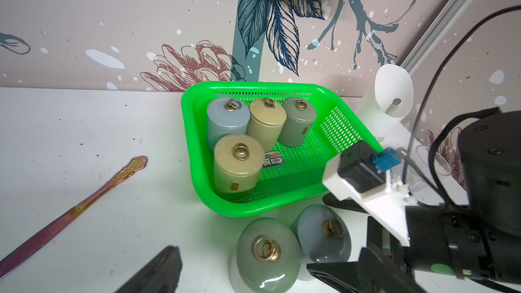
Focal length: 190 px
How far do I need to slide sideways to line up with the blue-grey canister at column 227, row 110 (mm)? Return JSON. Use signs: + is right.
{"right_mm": -78}

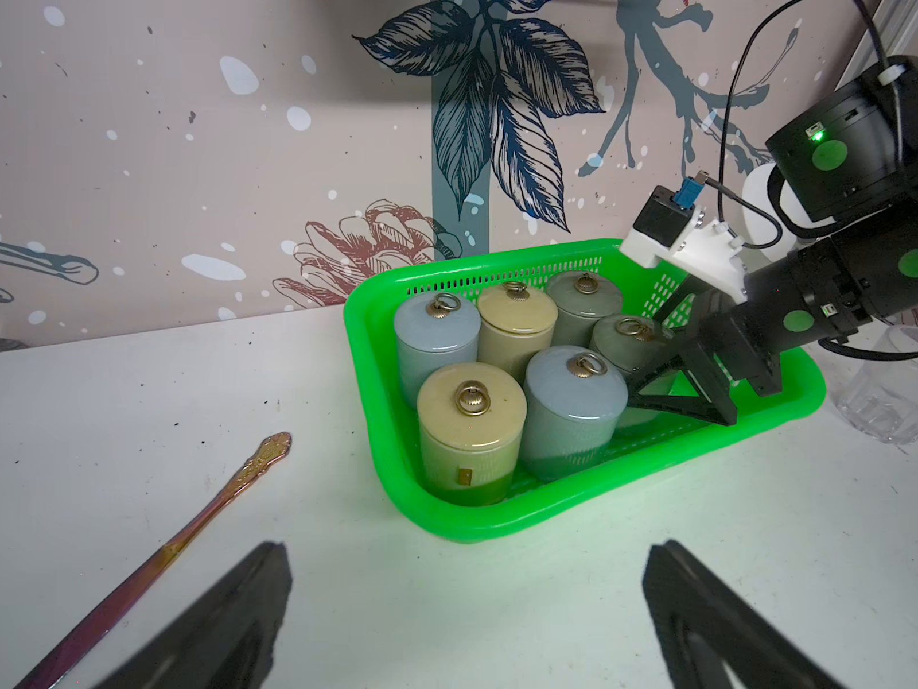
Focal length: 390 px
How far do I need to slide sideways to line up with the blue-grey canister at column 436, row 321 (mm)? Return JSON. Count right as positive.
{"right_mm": -29}

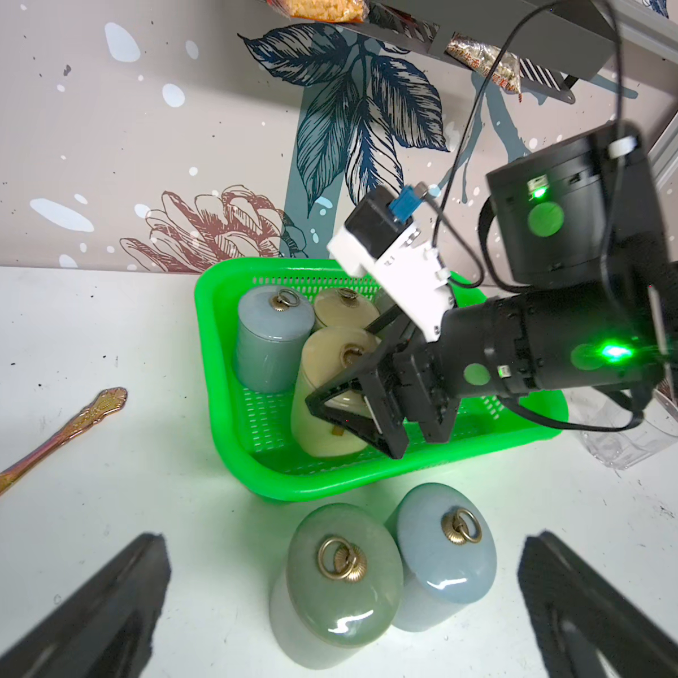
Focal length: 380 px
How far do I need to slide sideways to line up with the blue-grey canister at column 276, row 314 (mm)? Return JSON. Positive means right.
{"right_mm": -70}

